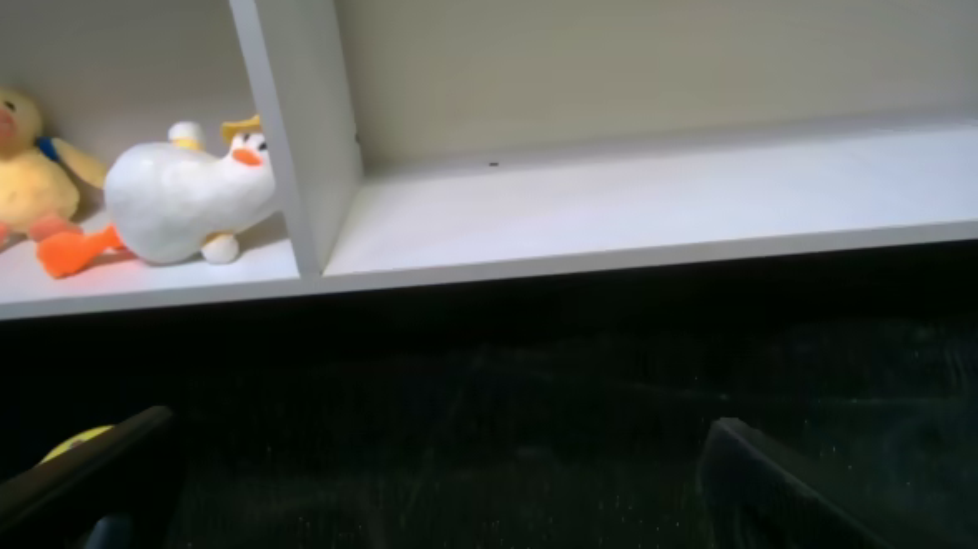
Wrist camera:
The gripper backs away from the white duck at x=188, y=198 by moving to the right.
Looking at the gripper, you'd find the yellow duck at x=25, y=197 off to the left in this shot.
